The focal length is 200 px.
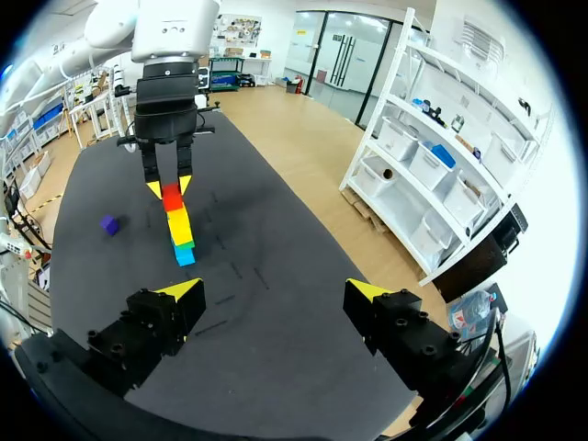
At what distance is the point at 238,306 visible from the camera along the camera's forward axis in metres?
0.29

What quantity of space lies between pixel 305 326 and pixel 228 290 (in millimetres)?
143

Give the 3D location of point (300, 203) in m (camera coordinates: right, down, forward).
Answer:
(0.046, -0.025, 0.464)

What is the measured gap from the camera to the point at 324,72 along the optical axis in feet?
9.10

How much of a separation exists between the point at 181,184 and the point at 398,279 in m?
1.46

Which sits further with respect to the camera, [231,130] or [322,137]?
[322,137]

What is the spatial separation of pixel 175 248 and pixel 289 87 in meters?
3.86

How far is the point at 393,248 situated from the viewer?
1357 mm

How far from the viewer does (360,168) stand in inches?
57.32

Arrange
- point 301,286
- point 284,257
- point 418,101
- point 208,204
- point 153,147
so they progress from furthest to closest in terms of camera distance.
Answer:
point 418,101 > point 208,204 > point 284,257 > point 301,286 > point 153,147

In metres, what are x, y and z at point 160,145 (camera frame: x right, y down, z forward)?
(-0.406, -0.229, 0.530)

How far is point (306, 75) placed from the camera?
3073 mm

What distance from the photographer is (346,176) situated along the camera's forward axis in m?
1.59

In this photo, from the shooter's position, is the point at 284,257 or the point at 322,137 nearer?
the point at 284,257

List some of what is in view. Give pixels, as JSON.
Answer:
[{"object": "purple cube", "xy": [108, 225]}]

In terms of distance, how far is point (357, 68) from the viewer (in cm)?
231.2

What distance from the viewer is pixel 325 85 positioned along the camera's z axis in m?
2.98

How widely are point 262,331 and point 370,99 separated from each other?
333.7 centimetres
